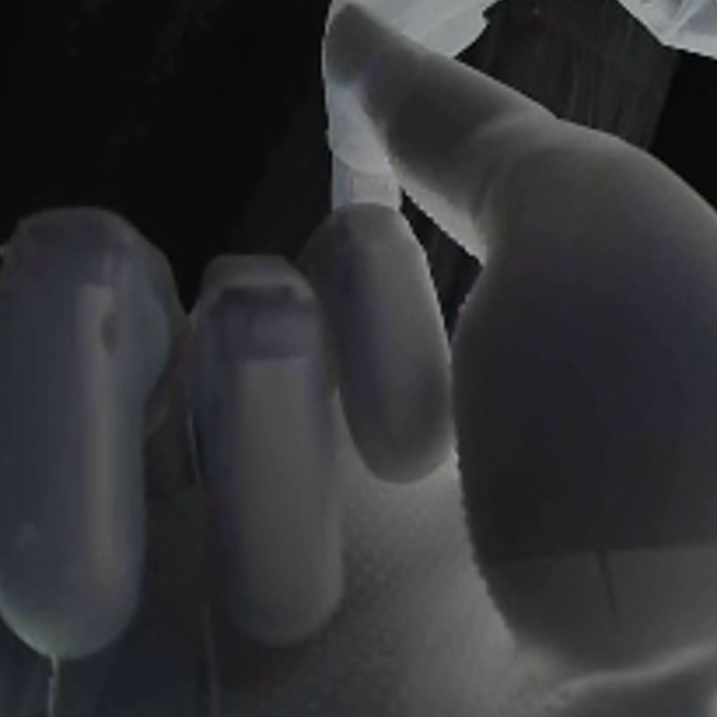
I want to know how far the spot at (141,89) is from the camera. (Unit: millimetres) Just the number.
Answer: 446
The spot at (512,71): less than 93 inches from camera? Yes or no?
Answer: yes
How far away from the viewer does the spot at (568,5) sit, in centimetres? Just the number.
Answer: 98.8
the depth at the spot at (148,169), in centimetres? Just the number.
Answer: 50.1
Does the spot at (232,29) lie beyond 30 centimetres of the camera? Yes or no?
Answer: yes
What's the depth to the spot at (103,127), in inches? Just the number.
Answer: 17.3
